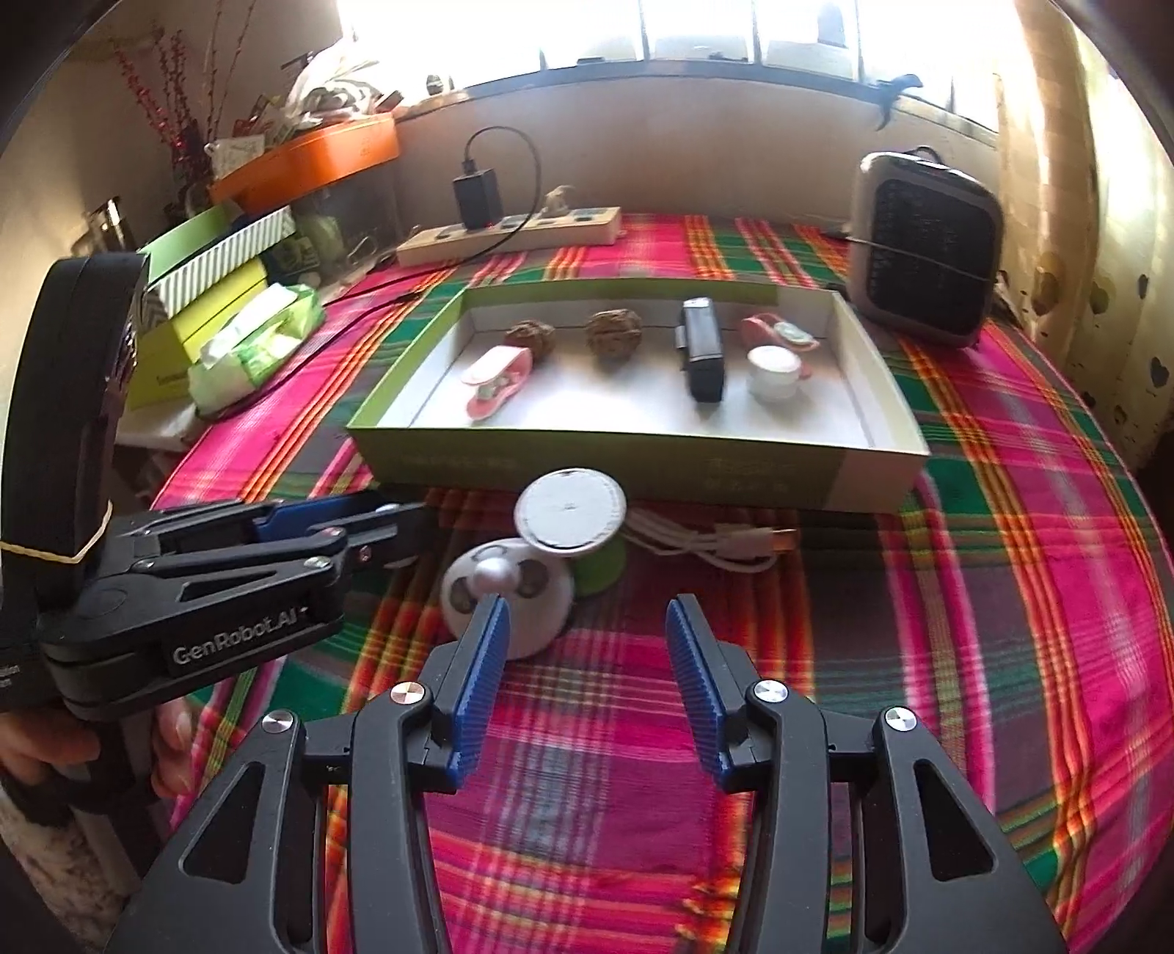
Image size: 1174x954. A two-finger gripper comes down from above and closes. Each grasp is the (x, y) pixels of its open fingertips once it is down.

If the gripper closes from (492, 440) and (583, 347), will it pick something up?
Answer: No

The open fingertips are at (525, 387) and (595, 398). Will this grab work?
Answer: No

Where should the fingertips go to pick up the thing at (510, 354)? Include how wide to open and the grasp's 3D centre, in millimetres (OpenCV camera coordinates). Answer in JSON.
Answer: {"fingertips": [[454, 426], [556, 341]], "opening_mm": 89, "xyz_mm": [-41, -63, 243]}

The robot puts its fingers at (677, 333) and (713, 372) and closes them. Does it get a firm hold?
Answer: No

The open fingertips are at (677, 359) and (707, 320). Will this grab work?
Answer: No

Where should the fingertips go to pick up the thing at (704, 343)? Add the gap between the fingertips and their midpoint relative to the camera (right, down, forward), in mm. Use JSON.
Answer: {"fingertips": [[658, 362], [735, 361]], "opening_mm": 43, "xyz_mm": [62, -71, 234]}

